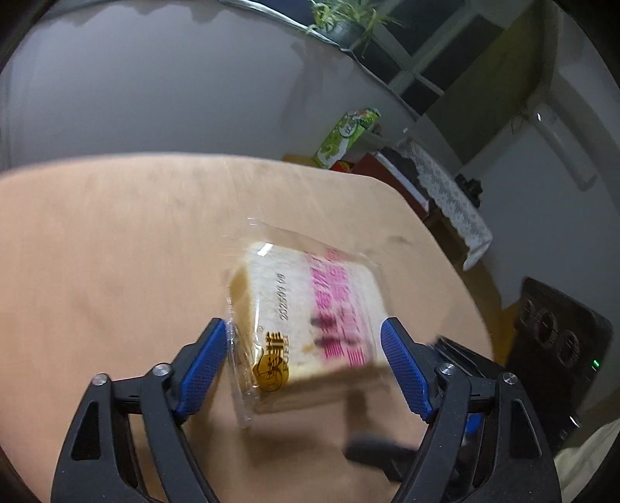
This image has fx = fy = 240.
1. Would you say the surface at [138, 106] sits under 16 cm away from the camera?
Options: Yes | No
No
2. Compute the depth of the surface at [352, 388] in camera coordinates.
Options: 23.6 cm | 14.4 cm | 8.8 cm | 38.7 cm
14.4 cm
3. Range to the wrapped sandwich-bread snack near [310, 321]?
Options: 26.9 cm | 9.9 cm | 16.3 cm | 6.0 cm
9.9 cm
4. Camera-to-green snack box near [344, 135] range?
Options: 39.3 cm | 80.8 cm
80.8 cm
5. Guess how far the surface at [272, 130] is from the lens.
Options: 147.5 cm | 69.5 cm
69.5 cm
